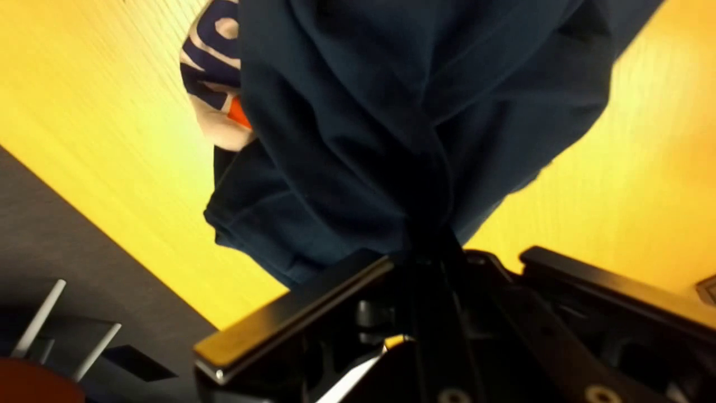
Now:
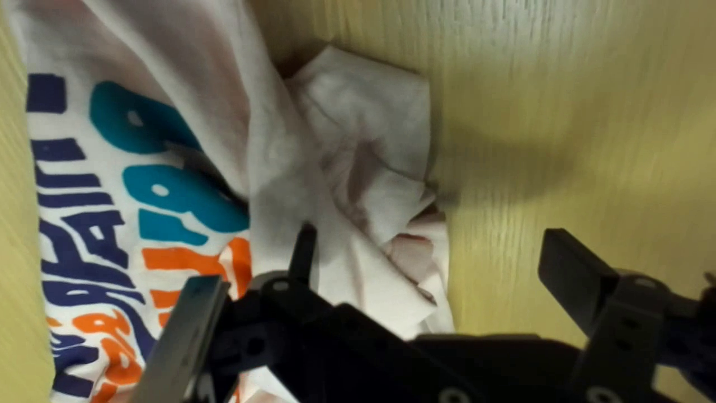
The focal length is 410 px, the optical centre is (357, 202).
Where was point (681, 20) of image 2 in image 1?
out of view
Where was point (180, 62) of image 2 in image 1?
out of view
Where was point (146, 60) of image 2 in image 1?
out of view
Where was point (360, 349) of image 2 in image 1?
on the gripper
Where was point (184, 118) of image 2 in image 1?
out of view
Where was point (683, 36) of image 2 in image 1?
out of view
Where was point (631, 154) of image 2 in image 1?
out of view
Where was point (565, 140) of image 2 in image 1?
out of view
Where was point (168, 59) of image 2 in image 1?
out of view
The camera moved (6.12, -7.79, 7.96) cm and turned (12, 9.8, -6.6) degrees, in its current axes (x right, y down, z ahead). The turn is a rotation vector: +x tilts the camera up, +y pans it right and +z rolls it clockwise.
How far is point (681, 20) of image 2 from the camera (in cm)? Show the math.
Same point in image 1: out of view, so can't triangulate
Depth by eye ≈ 16.7 cm
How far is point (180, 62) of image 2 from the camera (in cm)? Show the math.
Same point in image 1: out of view, so can't triangulate
Depth by eye ≈ 14.1 cm
